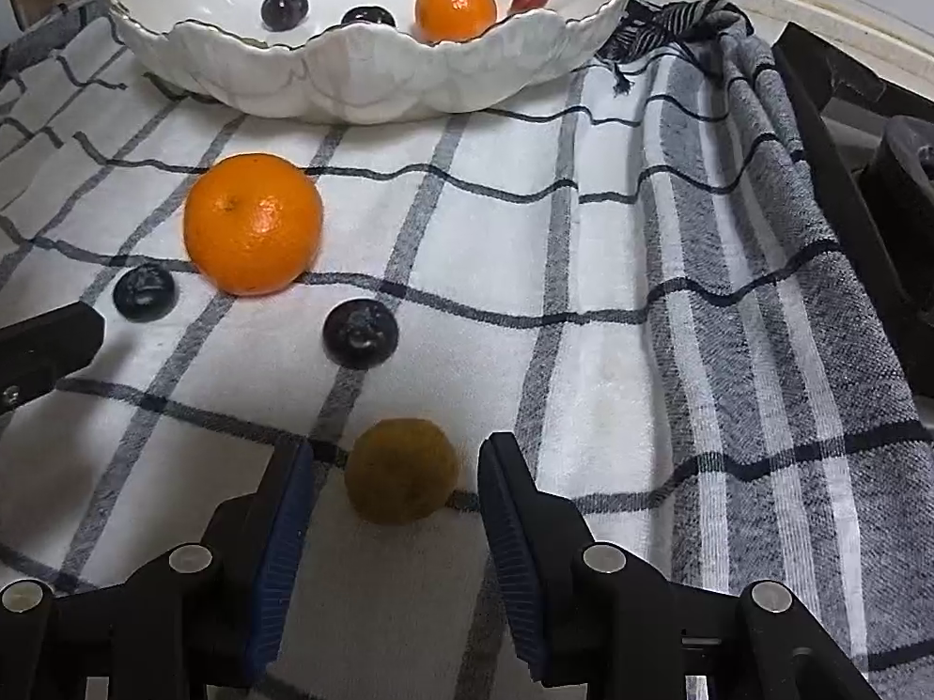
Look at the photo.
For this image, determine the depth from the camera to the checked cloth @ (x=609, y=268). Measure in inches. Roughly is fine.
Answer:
8 inches
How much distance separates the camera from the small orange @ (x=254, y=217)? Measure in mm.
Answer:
170 millimetres
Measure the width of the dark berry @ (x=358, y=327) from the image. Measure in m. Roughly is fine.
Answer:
0.02 metres
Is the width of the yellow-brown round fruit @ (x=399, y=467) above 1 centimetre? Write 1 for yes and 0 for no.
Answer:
1
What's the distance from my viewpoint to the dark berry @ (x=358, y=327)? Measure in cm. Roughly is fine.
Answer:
17 centimetres
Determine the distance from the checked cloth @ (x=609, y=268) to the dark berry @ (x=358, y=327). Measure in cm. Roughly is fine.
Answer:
9 centimetres
